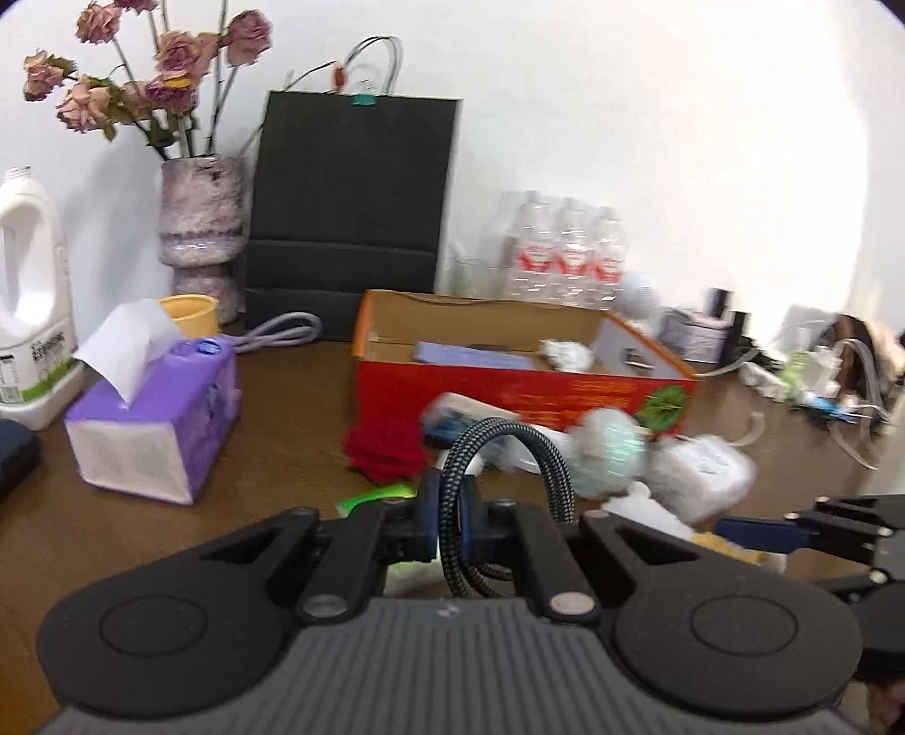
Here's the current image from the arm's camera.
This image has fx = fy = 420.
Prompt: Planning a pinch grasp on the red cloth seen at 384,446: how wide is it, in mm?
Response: 57 millimeters

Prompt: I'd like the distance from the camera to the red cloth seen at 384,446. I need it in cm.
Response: 30.2 centimeters

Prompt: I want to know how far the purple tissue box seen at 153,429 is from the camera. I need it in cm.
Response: 21.1 centimeters

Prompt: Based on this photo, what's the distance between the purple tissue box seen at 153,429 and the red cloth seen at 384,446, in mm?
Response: 163 millimeters

